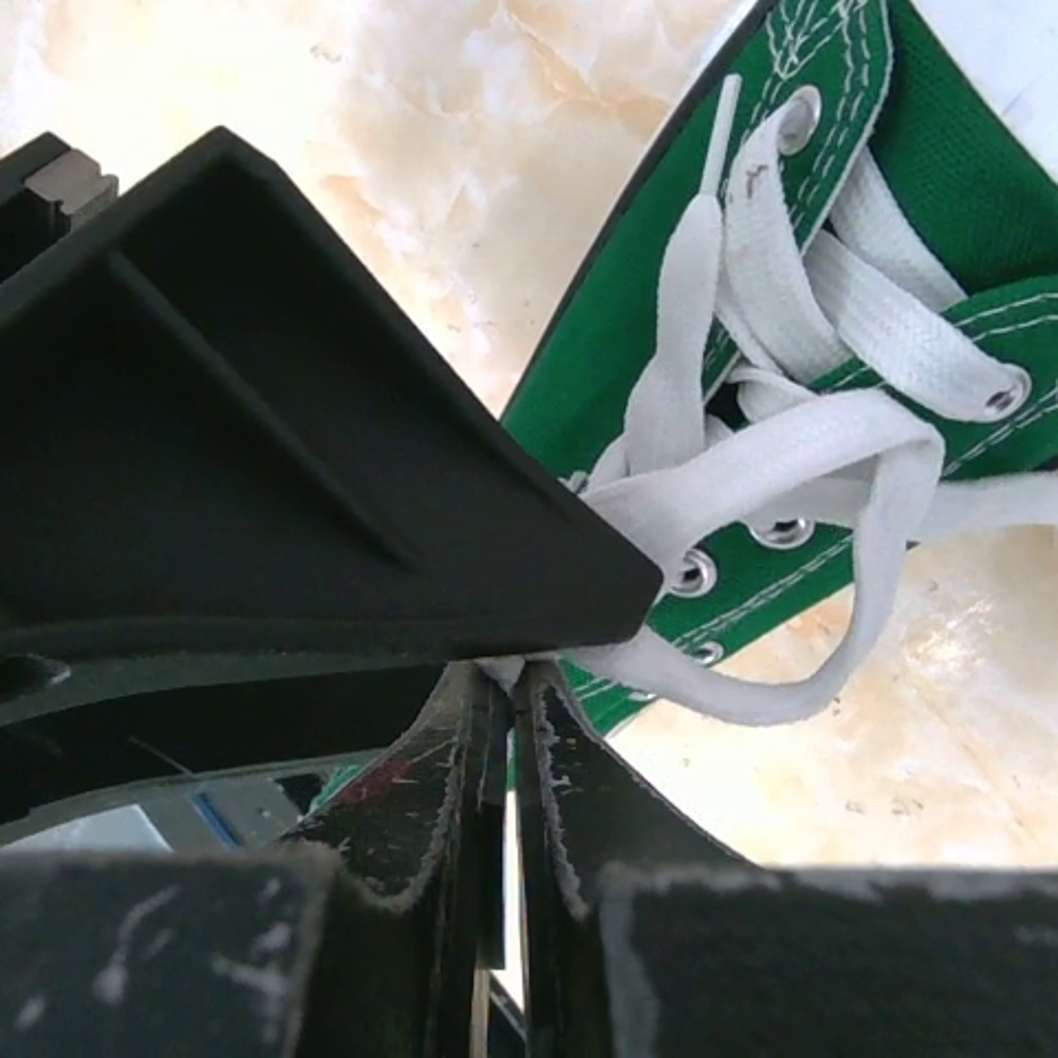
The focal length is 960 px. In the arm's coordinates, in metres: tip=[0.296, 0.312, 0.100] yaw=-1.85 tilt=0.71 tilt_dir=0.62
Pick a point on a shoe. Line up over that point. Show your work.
Shoe: pixel (990, 221)
Where the gripper would land: (726, 490)
Error right in the image ≈ 0.050 m
Error up in the image ≈ 0.067 m
Image right, in the arm's axes = (cos(yaw), sin(yaw)) = (cos(-1.85), sin(-1.85)) = (-0.276, -0.961)
Image up, in the arm's axes = (-sin(yaw), cos(yaw)) = (0.961, -0.276)
Move = error right × image right + error up × image up = 0.050 × (-0.276, -0.961) + 0.067 × (0.961, -0.276) = (0.051, -0.067) m
New position = tip + move = (0.296, 0.312) + (0.051, -0.067) = (0.347, 0.245) m
Length of the move = √(0.051² + (-0.067)²) = 0.084 m
Lined up before moving (within 0.02 m)? 0.084 ≥ 0.02, so no
